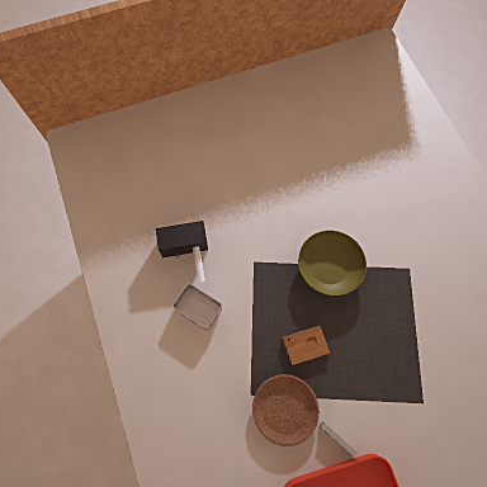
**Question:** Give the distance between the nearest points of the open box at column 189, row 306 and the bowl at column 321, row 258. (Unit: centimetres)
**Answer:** 16.2

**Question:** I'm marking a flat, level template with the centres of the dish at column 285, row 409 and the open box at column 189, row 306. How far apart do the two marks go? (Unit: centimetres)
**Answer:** 24.0

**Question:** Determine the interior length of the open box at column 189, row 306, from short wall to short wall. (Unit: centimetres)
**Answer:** 7.6

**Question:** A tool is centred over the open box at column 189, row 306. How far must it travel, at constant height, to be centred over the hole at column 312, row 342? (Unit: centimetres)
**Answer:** 22.3

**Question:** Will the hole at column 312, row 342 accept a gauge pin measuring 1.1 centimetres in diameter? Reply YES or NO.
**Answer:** YES

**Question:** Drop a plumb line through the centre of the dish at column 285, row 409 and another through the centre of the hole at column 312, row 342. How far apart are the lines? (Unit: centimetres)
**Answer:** 12.8

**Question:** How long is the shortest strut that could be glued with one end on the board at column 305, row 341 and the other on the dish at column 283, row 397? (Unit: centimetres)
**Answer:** 1.7

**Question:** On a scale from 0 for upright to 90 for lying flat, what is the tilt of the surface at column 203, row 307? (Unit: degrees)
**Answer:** 90

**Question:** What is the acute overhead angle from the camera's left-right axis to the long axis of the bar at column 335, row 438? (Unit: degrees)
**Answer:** 41

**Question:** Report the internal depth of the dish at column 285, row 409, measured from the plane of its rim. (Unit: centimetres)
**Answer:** 1.3

